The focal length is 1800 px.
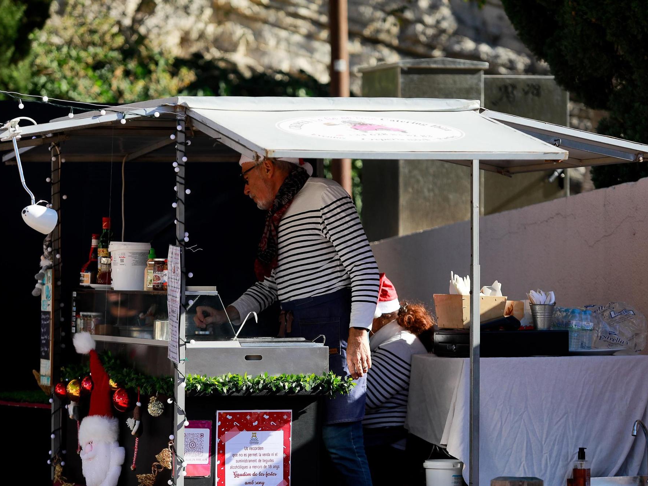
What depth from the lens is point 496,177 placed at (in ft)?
56.1

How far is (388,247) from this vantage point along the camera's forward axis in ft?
49.8

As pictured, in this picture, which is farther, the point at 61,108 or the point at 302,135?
the point at 61,108

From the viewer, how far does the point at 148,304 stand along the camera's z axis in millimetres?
7844

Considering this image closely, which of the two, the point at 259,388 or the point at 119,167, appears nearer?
the point at 259,388

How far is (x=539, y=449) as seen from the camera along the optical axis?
783 centimetres

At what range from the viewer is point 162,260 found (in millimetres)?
7840

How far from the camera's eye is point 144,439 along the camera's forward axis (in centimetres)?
783

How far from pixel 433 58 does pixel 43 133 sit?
9068 millimetres

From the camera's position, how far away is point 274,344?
7.55m

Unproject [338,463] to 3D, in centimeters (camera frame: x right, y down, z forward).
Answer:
(6, 94, 770)

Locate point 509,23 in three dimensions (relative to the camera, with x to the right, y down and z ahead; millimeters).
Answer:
(3043, -3600, 29622)

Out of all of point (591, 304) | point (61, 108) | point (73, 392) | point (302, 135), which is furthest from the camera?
point (61, 108)

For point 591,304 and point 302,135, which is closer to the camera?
point 302,135

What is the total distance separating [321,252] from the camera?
7.98 meters

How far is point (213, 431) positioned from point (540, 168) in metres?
2.75

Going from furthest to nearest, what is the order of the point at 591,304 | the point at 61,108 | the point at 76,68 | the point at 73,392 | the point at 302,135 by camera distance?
the point at 76,68, the point at 61,108, the point at 591,304, the point at 73,392, the point at 302,135

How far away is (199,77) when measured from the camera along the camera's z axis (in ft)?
79.0

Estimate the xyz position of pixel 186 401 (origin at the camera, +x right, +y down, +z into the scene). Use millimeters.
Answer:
(-560, 647, 7344)

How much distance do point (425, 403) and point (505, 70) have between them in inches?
831

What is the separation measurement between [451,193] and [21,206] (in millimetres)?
6161

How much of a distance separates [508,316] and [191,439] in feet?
6.01

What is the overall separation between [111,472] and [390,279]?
707 centimetres
